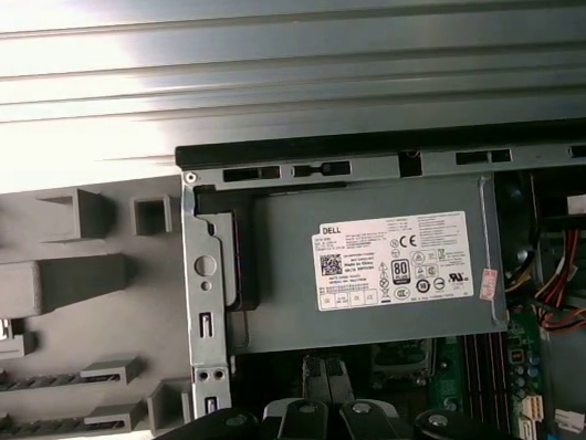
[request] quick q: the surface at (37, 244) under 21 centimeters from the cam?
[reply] Nope
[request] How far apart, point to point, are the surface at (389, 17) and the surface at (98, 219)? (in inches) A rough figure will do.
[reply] Around 12 inches
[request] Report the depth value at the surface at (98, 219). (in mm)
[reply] Around 359 millimeters
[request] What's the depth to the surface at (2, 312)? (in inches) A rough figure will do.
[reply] Around 9 inches
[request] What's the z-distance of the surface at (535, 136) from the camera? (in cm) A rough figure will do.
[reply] Around 21 centimeters
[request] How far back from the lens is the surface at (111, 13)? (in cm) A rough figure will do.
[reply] Around 38 centimeters
